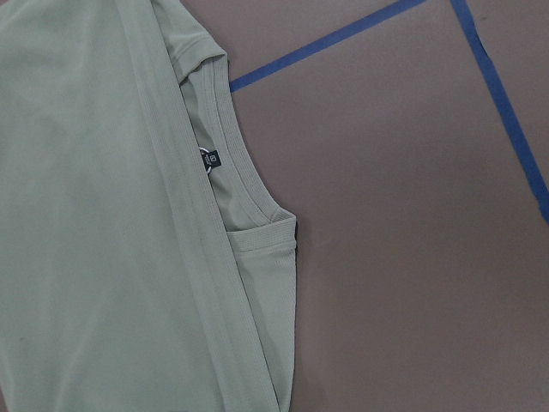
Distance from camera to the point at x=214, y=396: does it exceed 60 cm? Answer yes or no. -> no
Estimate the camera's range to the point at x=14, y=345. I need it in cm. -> roughly 39.9 cm
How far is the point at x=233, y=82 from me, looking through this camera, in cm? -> roughly 35.5 cm
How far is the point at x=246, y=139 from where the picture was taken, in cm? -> roughly 34.9 cm
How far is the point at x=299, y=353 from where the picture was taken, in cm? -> roughly 32.4 cm
